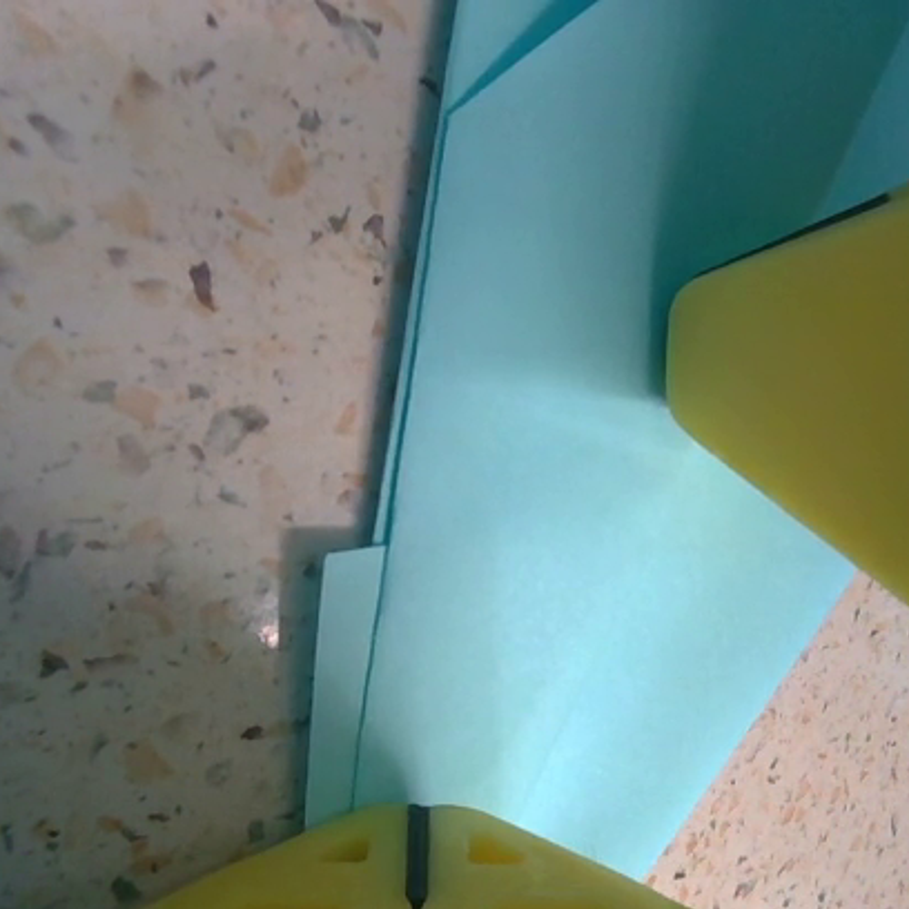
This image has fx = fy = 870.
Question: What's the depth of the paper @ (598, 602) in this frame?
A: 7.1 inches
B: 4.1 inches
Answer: B

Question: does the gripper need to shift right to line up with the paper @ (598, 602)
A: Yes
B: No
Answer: A

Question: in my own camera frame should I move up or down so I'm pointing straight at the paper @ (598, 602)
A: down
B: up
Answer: B

